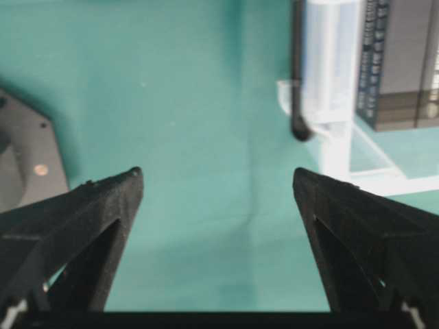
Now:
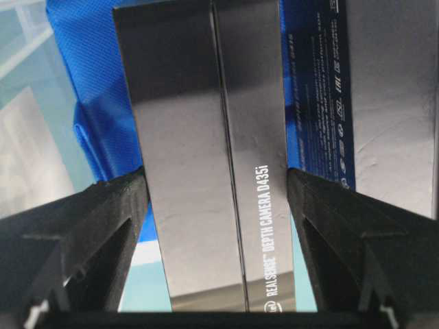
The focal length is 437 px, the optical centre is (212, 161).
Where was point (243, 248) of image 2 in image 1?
[426, 62]
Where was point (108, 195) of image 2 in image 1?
on the gripper
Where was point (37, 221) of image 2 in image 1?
on the gripper
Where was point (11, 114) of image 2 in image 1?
out of view
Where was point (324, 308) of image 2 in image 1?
on the gripper
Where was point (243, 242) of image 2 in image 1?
[426, 58]
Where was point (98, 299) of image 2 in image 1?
on the gripper
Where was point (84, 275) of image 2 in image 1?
on the gripper
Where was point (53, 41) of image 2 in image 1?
out of view
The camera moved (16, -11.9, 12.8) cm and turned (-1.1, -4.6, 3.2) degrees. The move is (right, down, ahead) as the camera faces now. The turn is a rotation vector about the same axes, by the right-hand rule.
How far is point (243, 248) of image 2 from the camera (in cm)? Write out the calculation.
In image 1: (426, 62)
Lens distortion: small
Without the rotation = (426, 62) rotated by (1.1, 4.6, -3.2) degrees = (466, 35)
Parallax in x = 466 - 243 = 223 px
Pixels from centre = 466 - 212 = 254 px
Depth = (focal length × move right - pixels from centre × move ahead) / parallax = (437 × 16 - 254 × 12.8) / 223 = (6992 - 3251.2) / 223 = 3740.8 / 223 = 16.8 cm
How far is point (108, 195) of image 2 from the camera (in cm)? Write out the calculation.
In image 1: it moves with the camera, so can't triangulate
Depth by eye ≈ 12.7 cm
